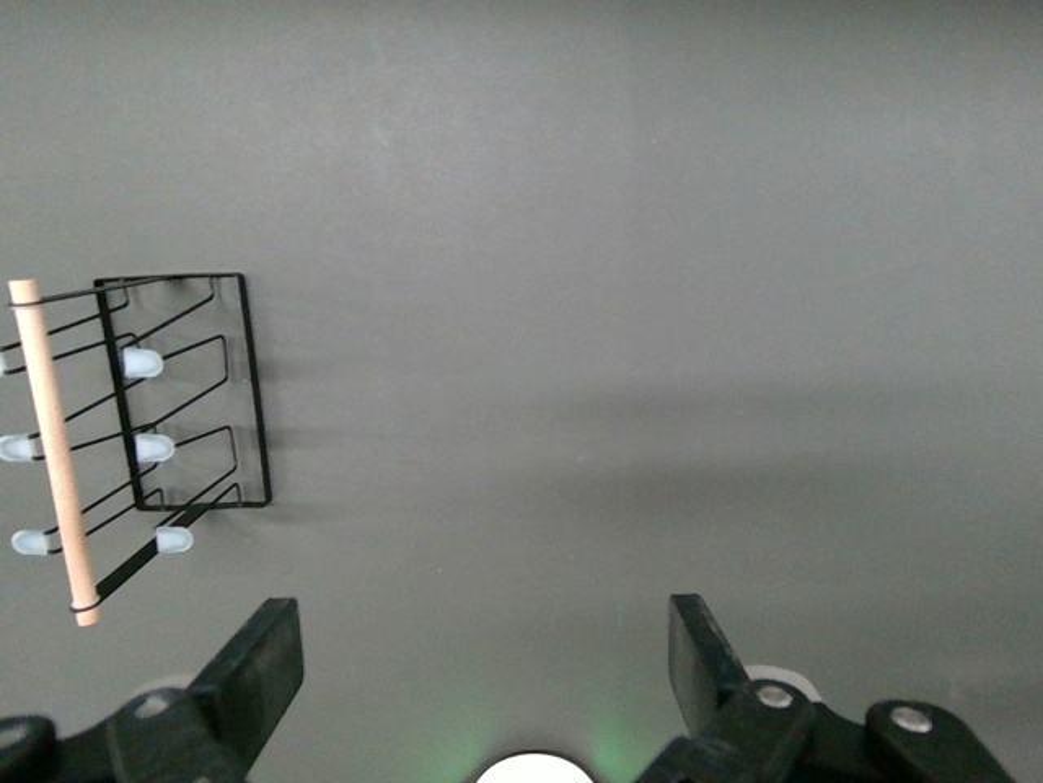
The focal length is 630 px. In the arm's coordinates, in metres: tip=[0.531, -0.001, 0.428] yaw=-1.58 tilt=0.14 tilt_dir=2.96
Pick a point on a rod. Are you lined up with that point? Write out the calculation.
Rod: pixel (23, 289)
Spot straight below the gripper: (526, 361)
Error right in the image ≈ -0.297 m
Error up in the image ≈ 0.082 m
Image right, in the arm's axes = (cos(yaw), sin(yaw)) = (cos(-1.58), sin(-1.58)) = (-0.009, -1.000)
Image up, in the arm's axes = (-sin(yaw), cos(yaw)) = (1.000, -0.009)
Move = error right × image right + error up × image up = -0.297 × (-0.009, -1.000) + 0.082 × (1.000, -0.009) = (0.085, 0.296) m
Goal = tip + move = (0.531, -0.001) + (0.085, 0.296) = (0.616, 0.295) m
Distance to move = √(0.085² + 0.296²) = 0.308 m
Lined up (within 0.02 m)? 0.308 ≥ 0.02, so no
